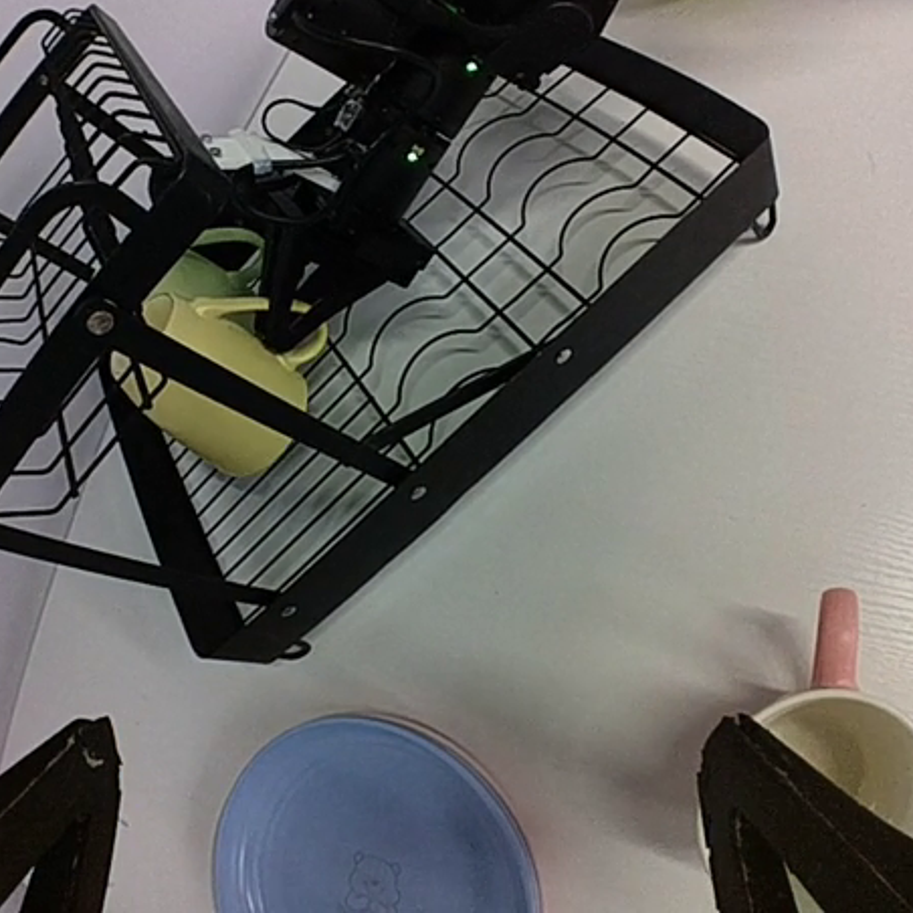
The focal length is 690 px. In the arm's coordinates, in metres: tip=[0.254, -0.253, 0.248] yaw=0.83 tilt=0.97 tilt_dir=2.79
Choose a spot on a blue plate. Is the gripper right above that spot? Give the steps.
Blue plate: pixel (356, 817)
Where the gripper would land: (663, 719)
Error right in the picture ≈ -0.159 m
Error up in the picture ≈ -0.050 m
Picture right, in the arm's axes = (cos(yaw), sin(yaw)) = (cos(0.83), sin(0.83)) = (0.675, 0.738)
Picture up, in the arm's axes = (-sin(yaw), cos(yaw)) = (-0.738, 0.675)
Move = error right * picture right + error up * picture up = -0.159 * (0.675, 0.738) + (-0.050) * (-0.738, 0.675) = (-0.070, -0.151) m
New position = tip + move = (0.254, -0.253) + (-0.070, -0.151) = (0.184, -0.404) m
Length of the move = sqrt((-0.070)^2 + (-0.151)^2) = 0.166 m
Lined up (within 0.02 m)? 0.166 >= 0.02, so no
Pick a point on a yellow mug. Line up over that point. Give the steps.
Yellow mug: pixel (231, 439)
Where the gripper would land: (663, 719)
Error right in the picture ≈ -0.215 m
Error up in the picture ≈ 0.160 m
Picture right, in the arm's axes = (cos(yaw), sin(yaw)) = (cos(0.83), sin(0.83)) = (0.675, 0.738)
Picture up, in the arm's axes = (-sin(yaw), cos(yaw)) = (-0.738, 0.675)
Move = error right * picture right + error up * picture up = -0.215 * (0.675, 0.738) + 0.160 * (-0.738, 0.675) = (-0.263, -0.051) m
New position = tip + move = (0.254, -0.253) + (-0.263, -0.051) = (-0.009, -0.304) m
Length of the move = sqrt((-0.263)^2 + (-0.051)^2) = 0.268 m
Lined up to begin with (within 0.02 m)? 0.268 >= 0.02, so no
